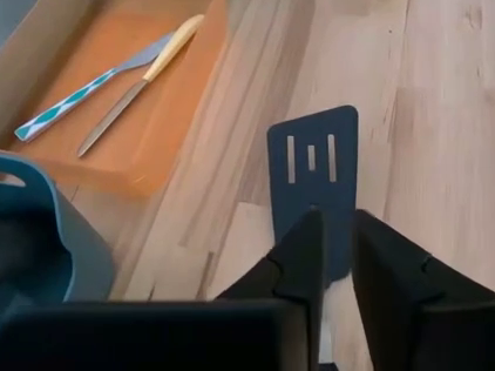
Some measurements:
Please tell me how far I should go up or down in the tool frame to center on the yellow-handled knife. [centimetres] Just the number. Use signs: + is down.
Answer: -1.4
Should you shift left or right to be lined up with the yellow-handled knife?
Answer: left
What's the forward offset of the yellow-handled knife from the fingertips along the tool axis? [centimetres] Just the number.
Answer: 34.0
